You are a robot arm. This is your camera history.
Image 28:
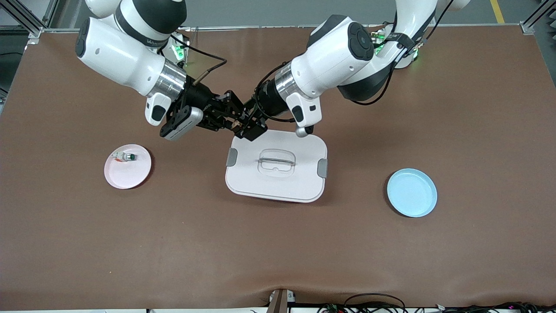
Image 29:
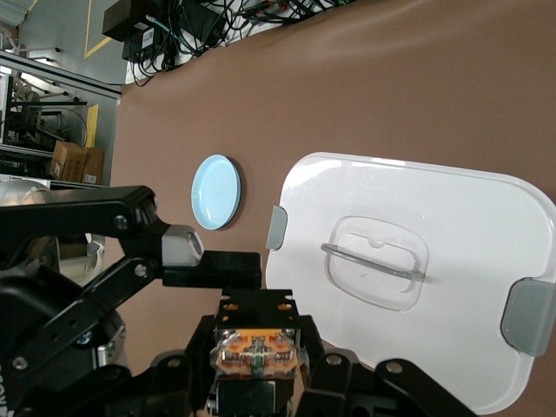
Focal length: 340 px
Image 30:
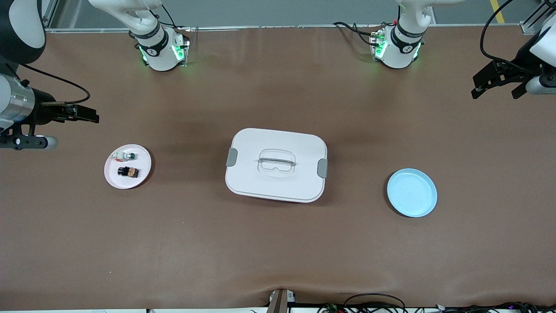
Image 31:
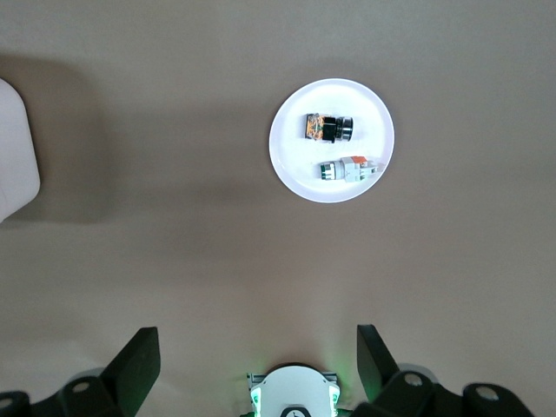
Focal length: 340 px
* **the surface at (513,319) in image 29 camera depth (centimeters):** 29.3
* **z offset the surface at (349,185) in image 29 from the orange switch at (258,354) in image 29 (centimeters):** 27.3
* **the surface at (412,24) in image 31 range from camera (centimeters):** 44.7
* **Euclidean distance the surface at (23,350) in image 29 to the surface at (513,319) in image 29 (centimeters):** 35.0
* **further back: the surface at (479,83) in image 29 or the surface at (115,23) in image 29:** surface at (115,23) in image 29
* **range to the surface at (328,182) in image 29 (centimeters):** 43.5
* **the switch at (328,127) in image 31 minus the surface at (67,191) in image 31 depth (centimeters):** -7.6
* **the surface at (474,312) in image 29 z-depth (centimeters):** 31.6
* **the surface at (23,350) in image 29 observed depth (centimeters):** 13.8
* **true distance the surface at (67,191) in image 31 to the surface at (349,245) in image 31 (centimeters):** 47.6
